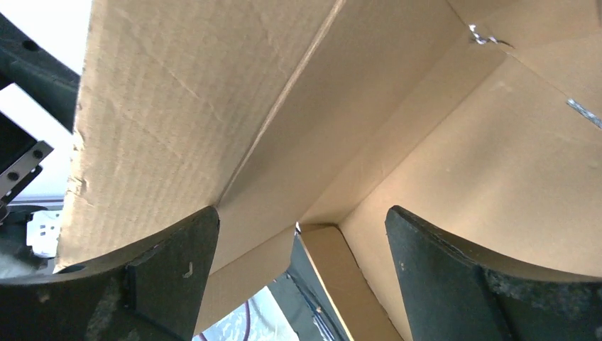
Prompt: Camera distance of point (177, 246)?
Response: Roughly 10.1 cm

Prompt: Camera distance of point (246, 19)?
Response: Roughly 9.3 cm

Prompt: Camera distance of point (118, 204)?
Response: Roughly 11.9 cm

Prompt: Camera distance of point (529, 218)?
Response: Roughly 24.3 cm

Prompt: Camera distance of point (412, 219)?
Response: Roughly 11.9 cm

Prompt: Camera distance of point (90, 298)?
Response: Roughly 6.0 cm

